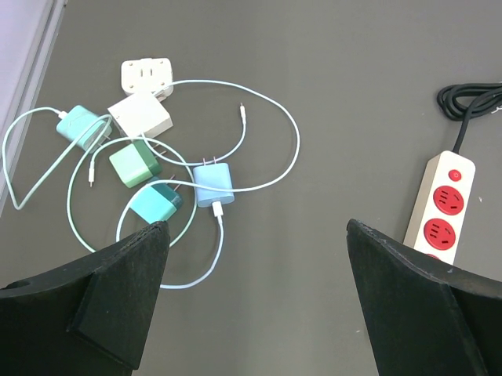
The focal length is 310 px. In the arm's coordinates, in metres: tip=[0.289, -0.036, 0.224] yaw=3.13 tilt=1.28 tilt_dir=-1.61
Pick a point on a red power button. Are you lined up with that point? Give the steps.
Red power button: at (453, 174)
Going straight down, the gripper lands at: (242, 279)
Offset right in the picture ≈ 0.251 m
Offset up in the picture ≈ 0.120 m
Picture right, in the arm's axes = (cos(yaw), sin(yaw)) = (cos(3.13), sin(3.13)) = (-1.000, 0.012)
Picture up, in the arm's axes = (-sin(yaw), cos(yaw)) = (-0.012, -1.000)
Move = offset right × picture right + offset up × picture up = 0.251 × (-1.000, 0.012) + 0.120 × (-0.012, -1.000) = (-0.252, -0.117) m
Target = tip + move = (0.289, -0.036) + (-0.252, -0.117) = (0.037, -0.153) m
Distance to move = √((-0.252)² + (-0.117)²) = 0.278 m
Lined up (within 0.02 m)? 0.278 ≥ 0.02, so no
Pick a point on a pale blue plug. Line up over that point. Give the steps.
Pale blue plug: at (209, 175)
Going straight down, the gripper lands at: (242, 279)
Offset right in the picture ≈ -0.041 m
Offset up in the picture ≈ 0.111 m
Picture right, in the arm's axes = (cos(yaw), sin(yaw)) = (cos(3.13), sin(3.13)) = (-1.000, 0.012)
Picture up, in the arm's axes = (-sin(yaw), cos(yaw)) = (-0.012, -1.000)
Move = offset right × picture right + offset up × picture up = -0.041 × (-1.000, 0.012) + 0.111 × (-0.012, -1.000) = (0.040, -0.111) m
Target = tip + move = (0.289, -0.036) + (0.040, -0.111) = (0.329, -0.147) m
Distance to move = √(0.040² + (-0.111)²) = 0.118 m
Already lined up (within 0.02 m)? 0.118 ≥ 0.02, so no
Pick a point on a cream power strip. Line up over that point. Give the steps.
Cream power strip: at (434, 227)
Going straight down, the gripper lands at: (242, 279)
Offset right in the picture ≈ 0.214 m
Offset up in the picture ≈ 0.054 m
Picture right, in the arm's axes = (cos(yaw), sin(yaw)) = (cos(3.13), sin(3.13)) = (-1.000, 0.012)
Picture up, in the arm's axes = (-sin(yaw), cos(yaw)) = (-0.012, -1.000)
Move = offset right × picture right + offset up × picture up = 0.214 × (-1.000, 0.012) + 0.054 × (-0.012, -1.000) = (-0.215, -0.051) m
Target = tip + move = (0.289, -0.036) + (-0.215, -0.051) = (0.074, -0.087) m
Distance to move = √((-0.215)² + (-0.051)²) = 0.221 m
Already lined up (within 0.02 m)? 0.221 ≥ 0.02, so no
